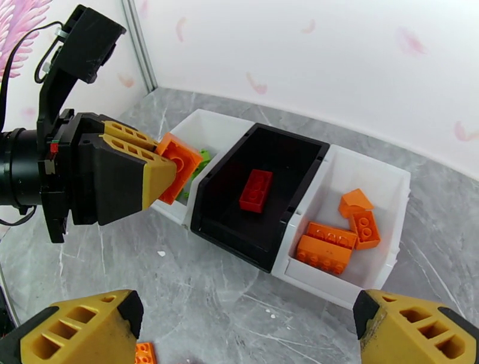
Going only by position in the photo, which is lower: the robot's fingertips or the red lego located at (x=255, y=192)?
the robot's fingertips

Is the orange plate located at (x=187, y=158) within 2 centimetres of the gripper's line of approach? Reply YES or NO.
NO

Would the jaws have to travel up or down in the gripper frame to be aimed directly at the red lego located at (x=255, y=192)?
down

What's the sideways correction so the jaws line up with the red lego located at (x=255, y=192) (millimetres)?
right by 11 millimetres

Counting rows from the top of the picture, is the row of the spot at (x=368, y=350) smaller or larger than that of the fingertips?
larger

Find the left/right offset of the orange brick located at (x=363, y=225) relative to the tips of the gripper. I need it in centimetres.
right by 15 centimetres

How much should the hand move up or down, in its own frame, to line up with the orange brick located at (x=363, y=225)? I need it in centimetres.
down by 10 centimetres

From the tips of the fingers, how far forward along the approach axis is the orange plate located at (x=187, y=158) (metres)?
0.12 metres

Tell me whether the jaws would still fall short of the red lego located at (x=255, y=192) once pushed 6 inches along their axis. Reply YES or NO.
YES

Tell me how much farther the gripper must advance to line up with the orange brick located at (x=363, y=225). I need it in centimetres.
18 centimetres

